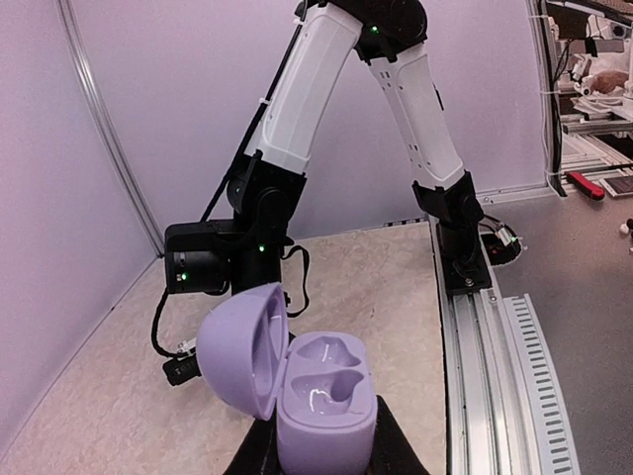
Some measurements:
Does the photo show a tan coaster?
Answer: Nope.
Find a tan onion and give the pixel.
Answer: I can't find the tan onion in this picture.
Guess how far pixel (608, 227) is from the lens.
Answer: Estimated at 18.5 in.
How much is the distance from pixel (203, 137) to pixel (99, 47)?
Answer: It comes to 15.2 in.
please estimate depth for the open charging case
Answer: Close to 3.0 in.
